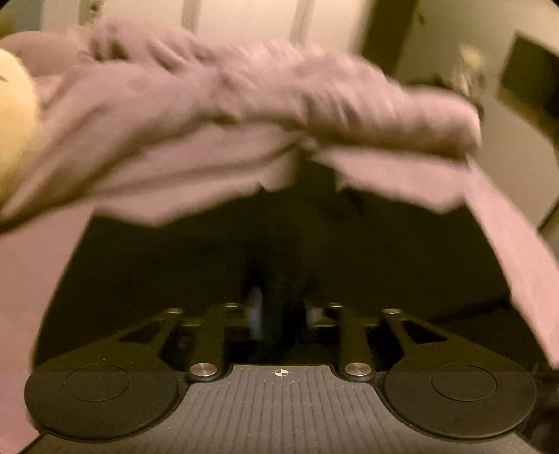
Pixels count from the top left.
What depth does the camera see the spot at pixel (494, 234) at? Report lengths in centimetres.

~40.8 centimetres

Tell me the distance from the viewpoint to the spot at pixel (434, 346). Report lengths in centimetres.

~6.3 centimetres

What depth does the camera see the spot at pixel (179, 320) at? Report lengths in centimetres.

~8.7 centimetres

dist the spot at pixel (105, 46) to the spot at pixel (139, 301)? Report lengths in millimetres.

~730 millimetres

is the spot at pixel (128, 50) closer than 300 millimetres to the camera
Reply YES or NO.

NO

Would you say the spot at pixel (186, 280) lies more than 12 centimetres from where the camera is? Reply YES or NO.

YES

